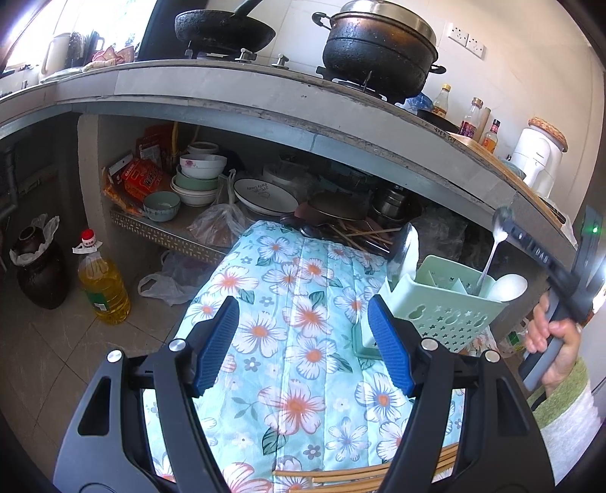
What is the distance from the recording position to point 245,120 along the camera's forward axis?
0.344m

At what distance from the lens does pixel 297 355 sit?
0.250 meters

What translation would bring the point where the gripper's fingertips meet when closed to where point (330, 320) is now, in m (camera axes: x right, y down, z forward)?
(0.036, 0.075, 0.180)

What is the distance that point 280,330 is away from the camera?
27.2cm

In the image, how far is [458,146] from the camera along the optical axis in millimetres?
280

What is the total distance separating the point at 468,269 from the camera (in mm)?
267

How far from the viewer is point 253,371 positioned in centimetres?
21.6

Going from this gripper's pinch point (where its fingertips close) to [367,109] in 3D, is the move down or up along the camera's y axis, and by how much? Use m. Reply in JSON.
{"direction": "up", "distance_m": 0.218}

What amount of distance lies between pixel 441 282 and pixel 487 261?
22.25 inches

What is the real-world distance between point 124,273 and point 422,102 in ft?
4.123

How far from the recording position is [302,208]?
644mm

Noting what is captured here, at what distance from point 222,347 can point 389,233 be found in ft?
1.999

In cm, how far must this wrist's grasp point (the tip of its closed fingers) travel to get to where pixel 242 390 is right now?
14.3

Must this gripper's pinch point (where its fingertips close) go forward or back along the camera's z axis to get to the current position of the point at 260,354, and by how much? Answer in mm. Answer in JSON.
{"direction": "forward", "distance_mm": 106}

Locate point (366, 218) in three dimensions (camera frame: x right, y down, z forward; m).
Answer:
(0.201, -0.075, 0.735)

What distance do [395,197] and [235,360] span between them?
776mm

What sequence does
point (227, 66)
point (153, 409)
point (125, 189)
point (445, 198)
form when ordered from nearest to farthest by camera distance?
point (153, 409) → point (227, 66) → point (445, 198) → point (125, 189)

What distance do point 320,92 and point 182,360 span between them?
0.331 metres

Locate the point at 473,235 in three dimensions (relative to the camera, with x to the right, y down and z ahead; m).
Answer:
(0.612, -0.020, 0.683)

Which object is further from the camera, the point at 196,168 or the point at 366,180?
the point at 366,180

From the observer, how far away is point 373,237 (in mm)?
605

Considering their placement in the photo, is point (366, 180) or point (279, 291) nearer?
point (279, 291)

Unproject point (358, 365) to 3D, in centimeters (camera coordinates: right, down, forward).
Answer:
(6.8, 15.8, 26.2)

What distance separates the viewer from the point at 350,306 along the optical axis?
0.344 meters

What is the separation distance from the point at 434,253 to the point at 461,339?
38.9cm

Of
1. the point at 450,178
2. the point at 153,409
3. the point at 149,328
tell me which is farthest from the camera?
the point at 149,328

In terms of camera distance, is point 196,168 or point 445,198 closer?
point 445,198
